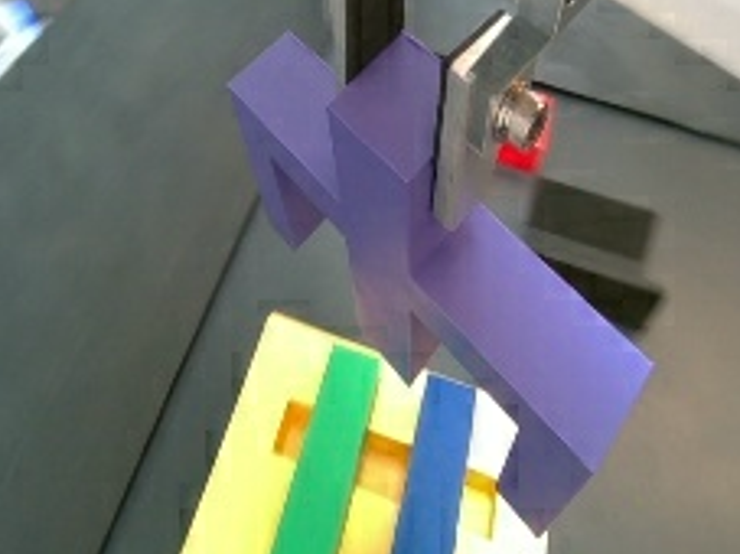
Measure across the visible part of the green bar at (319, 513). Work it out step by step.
Actual size ≈ 3.6 cm
Endpoints: (288, 504), (345, 521)
Apparent size = √((345 − 288)² + (521 − 504)²) = 59 px
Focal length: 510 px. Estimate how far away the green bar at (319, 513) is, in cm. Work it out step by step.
Distance from the camera = focal length × actual size / apparent size = 510 × 3.6 / 59 = 31.1 cm
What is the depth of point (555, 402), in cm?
14.6
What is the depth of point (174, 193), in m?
0.459
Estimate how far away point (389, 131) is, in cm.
14.3
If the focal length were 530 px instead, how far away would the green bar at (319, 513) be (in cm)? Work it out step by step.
Distance from the camera = focal length × actual size / apparent size = 530 × 3.6 / 59 = 32.3 cm
